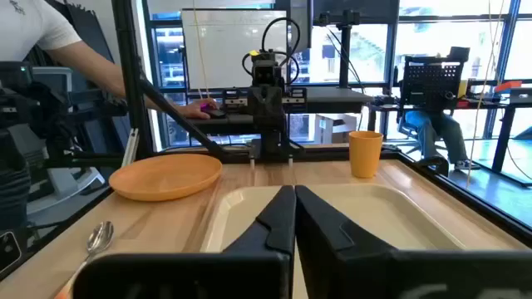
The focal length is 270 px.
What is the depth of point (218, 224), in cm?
44.8
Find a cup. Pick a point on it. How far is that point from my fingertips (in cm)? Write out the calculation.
Where the fingertips would meet: at (296, 196), depth ~ 10.9 cm
Cup: at (364, 139), depth ~ 62.4 cm
Forward = object depth - fingertip depth = 62.4 - 10.9 = 51.5 cm
Right of the fingertips ~ 20.8 cm
Down from the fingertips ~ -4.4 cm
Distance = sqrt(forward**2 + right**2 + down**2) = sqrt(51.5**2 + 20.8**2 + (-4.4)**2) = 55.7 cm
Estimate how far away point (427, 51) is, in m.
3.545
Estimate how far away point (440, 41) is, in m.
3.500
